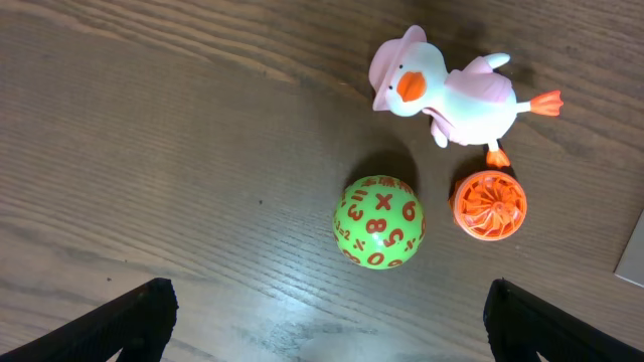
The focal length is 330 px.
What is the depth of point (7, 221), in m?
0.299
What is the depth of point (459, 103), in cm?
21.9
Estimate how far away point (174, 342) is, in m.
0.291
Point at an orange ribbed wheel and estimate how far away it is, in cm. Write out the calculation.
Position in the image: (490, 205)
Opposite edges: (465, 180), (516, 231)
Apparent span = sqrt((516 - 465)**2 + (231 - 180)**2) = 72 px
True span ~ 5.1 cm
Distance from the camera = focal length * true span / apparent span = 330 * 5.1 / 72 = 23.4 cm
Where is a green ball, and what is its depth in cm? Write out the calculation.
Position in the image: (378, 215)
Opposite edges: (333, 222), (425, 222)
Apparent span = 425 - 333 = 92 px
True span ~ 6.1 cm
Distance from the camera = focal length * true span / apparent span = 330 * 6.1 / 92 = 21.9 cm
